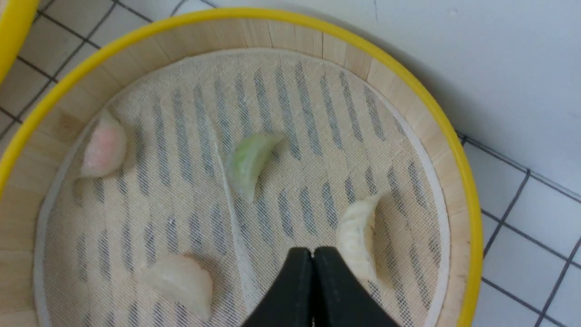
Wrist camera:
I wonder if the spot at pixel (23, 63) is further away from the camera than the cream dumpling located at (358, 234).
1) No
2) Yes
2
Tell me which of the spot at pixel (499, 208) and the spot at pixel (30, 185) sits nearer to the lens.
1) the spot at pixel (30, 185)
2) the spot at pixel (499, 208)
1
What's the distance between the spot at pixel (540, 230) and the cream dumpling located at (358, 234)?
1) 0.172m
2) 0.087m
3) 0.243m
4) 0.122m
4
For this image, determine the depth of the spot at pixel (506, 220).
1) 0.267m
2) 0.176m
1
